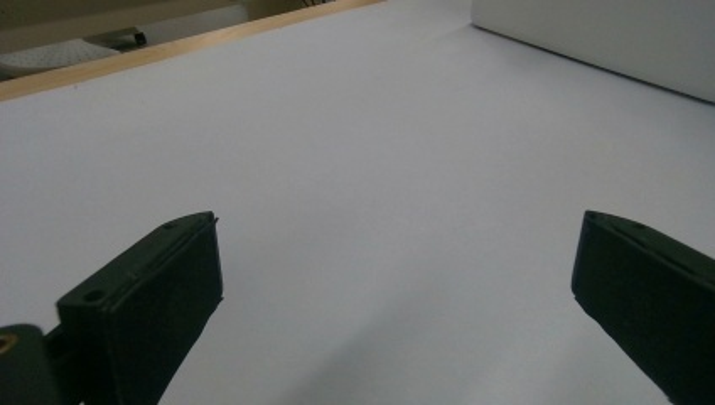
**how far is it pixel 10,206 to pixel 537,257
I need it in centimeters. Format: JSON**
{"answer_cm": 29.0}

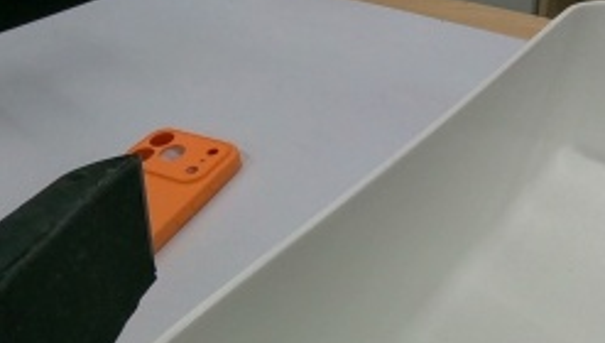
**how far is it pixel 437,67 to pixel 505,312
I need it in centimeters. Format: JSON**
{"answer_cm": 23.7}

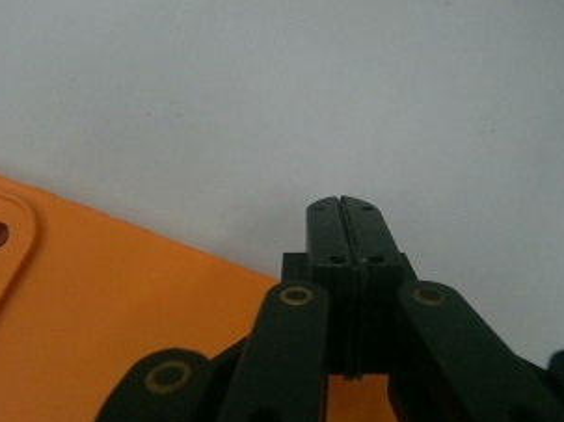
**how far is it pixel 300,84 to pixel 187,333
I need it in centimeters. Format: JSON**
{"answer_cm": 8.6}

